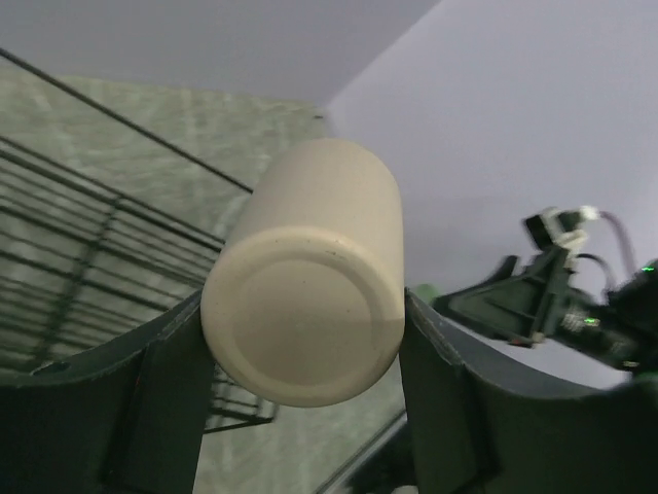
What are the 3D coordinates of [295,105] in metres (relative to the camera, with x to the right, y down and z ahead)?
(-0.074, -0.332, 0.925)

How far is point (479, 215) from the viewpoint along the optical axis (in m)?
0.815

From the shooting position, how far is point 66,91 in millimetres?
552

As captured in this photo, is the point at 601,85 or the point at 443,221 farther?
the point at 443,221

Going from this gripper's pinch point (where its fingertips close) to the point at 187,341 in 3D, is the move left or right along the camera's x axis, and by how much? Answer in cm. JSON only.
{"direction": "left", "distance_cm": 3.2}

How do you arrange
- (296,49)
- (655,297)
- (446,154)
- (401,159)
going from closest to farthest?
(655,297) → (296,49) → (446,154) → (401,159)

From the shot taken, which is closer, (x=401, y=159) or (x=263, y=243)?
(x=263, y=243)

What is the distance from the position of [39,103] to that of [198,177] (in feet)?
0.761

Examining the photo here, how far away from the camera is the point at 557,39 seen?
0.673 m

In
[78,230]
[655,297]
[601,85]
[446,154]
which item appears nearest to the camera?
[655,297]

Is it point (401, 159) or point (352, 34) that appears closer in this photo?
point (352, 34)

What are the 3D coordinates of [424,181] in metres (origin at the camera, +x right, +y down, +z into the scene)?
(0.211, -0.148, 0.878)

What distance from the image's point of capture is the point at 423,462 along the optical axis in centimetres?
10.4

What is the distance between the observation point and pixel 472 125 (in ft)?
2.590

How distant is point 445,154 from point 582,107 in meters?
0.251

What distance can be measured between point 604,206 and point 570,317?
0.391m

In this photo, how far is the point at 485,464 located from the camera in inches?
2.53

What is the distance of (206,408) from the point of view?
124 millimetres

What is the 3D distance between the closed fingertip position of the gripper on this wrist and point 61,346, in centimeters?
43.4

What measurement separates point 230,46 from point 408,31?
0.388 meters

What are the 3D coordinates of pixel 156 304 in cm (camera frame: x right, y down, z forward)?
(-23.2, 7.4, 54.5)

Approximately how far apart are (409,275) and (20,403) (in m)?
0.925

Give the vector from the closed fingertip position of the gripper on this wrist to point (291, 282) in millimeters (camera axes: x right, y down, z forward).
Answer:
(-4, -9, -37)

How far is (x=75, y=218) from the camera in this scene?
20.25 inches

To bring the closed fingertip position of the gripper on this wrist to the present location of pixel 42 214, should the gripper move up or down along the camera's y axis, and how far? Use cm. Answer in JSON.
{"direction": "up", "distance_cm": 6.1}

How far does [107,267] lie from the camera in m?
0.519

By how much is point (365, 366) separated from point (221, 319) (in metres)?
0.045
